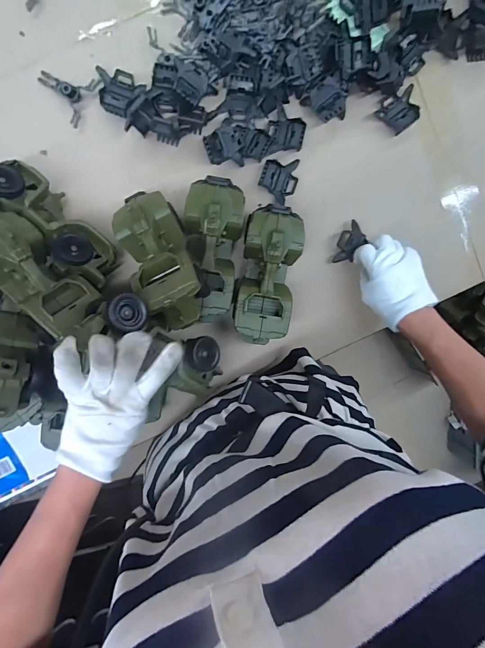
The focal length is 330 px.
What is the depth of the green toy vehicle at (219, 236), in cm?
47.7
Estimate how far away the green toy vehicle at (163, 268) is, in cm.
43.2
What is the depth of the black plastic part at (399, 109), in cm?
50.1
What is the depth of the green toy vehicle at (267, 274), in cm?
48.5
